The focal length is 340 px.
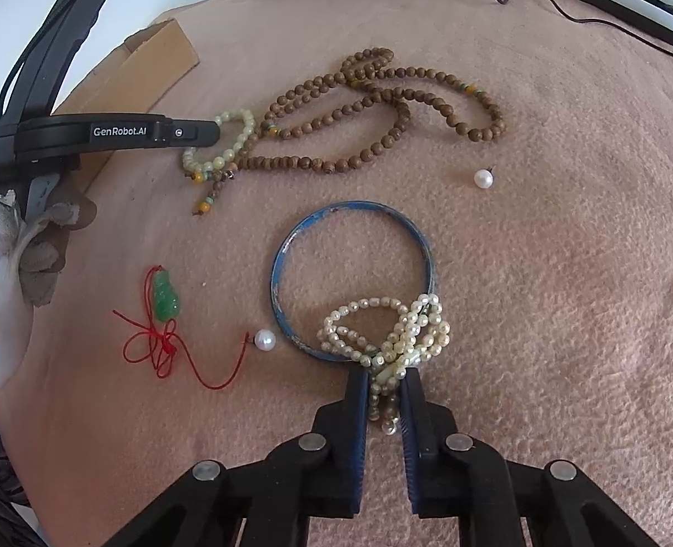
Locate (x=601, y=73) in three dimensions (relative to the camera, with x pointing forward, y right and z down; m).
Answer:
(0.153, 0.178, -0.145)

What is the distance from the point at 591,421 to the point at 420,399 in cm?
6.8

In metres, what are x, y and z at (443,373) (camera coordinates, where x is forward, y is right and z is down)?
(0.114, 0.038, 0.036)

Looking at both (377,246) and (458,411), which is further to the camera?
(377,246)

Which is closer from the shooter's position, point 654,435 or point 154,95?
point 654,435

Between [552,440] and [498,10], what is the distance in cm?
33.0

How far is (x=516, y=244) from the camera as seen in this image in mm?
124

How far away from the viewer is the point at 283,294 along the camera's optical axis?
0.146m

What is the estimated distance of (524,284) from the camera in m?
0.117

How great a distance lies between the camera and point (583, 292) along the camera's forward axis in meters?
0.108

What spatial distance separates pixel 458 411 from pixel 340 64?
23.2 cm

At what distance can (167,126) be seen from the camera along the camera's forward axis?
169mm

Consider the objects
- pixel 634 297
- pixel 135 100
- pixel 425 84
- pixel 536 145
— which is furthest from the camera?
pixel 135 100

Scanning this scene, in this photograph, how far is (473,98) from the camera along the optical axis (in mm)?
166

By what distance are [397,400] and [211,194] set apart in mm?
147

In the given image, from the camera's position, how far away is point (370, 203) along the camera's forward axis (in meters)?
0.150

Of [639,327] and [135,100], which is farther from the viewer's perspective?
[135,100]

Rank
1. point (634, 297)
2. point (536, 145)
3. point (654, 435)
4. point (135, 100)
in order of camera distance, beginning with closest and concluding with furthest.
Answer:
point (654, 435) → point (634, 297) → point (536, 145) → point (135, 100)

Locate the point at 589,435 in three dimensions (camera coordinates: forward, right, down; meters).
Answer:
(0.086, 0.089, 0.058)

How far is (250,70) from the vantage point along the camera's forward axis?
0.252 metres

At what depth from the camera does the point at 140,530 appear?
1.80 inches

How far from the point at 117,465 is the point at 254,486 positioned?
13.6 centimetres

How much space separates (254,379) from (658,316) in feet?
0.568
